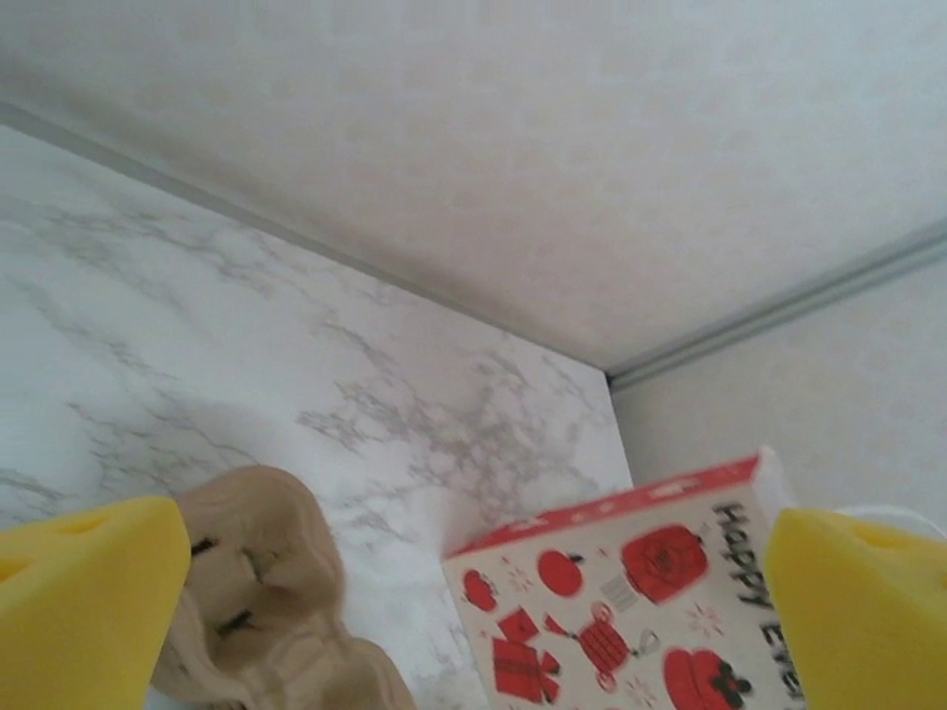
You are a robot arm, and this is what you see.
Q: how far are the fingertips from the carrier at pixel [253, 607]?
The distance from the fingertips to the carrier at pixel [253, 607] is 29.6 cm.
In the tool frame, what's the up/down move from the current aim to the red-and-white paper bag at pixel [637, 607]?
Looking through the wrist camera, the vertical separation between the gripper's forward line and the red-and-white paper bag at pixel [637, 607] is 28.1 cm down.
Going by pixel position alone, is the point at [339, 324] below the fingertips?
No.
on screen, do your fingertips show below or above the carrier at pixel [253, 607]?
In the picture, the fingertips are above the carrier at pixel [253, 607].
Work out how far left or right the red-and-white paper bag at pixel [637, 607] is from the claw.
For the fingers to line up with the red-and-white paper bag at pixel [637, 607], the hand should shift 11.1 cm to the right.
